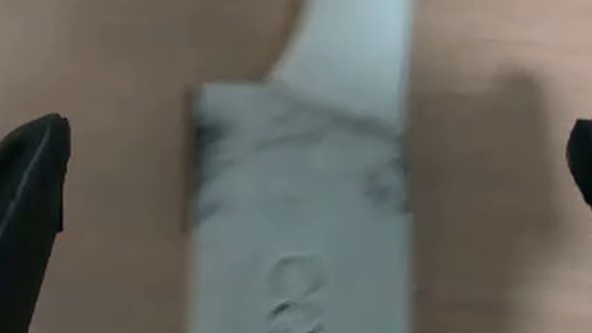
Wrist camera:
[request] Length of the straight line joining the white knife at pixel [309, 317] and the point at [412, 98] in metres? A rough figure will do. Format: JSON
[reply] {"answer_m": 0.06}
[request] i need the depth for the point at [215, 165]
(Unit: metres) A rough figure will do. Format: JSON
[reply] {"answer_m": 0.15}
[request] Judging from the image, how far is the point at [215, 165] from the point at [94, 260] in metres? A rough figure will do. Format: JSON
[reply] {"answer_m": 0.03}
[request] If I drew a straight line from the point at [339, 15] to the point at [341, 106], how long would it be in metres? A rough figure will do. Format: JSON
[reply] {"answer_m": 0.02}
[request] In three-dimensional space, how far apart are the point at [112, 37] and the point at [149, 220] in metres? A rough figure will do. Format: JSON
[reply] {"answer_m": 0.05}
